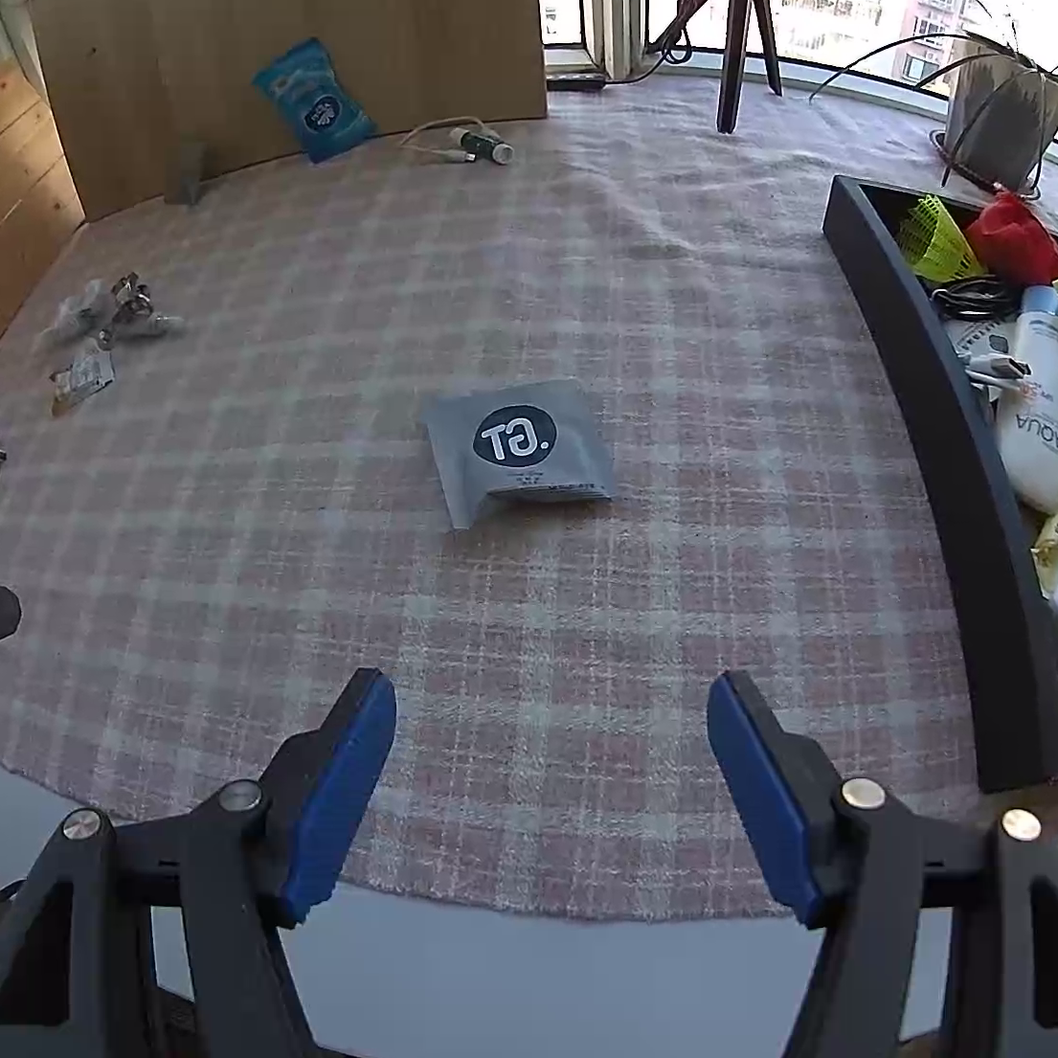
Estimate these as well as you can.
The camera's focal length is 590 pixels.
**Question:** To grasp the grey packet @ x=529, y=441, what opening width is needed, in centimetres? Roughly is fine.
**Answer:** around 7 cm

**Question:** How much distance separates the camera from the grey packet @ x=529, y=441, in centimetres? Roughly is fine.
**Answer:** around 25 cm

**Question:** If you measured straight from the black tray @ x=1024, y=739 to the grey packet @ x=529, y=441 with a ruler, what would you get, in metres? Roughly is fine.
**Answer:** around 0.23 m

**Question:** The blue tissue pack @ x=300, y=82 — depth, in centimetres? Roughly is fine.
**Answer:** around 37 cm

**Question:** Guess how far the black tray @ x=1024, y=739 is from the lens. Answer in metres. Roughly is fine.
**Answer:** around 0.15 m

